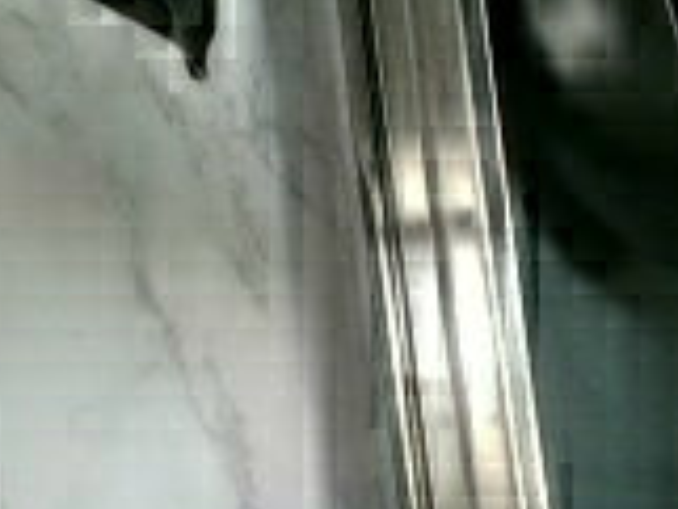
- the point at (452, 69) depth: 12.3 inches
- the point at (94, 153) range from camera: 11.4 inches
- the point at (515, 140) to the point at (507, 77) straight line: 0.6 inches
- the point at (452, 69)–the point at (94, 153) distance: 3.4 inches
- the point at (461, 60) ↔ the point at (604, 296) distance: 3.7 inches
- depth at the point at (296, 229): 13.0 inches
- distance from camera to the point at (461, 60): 12.3 inches
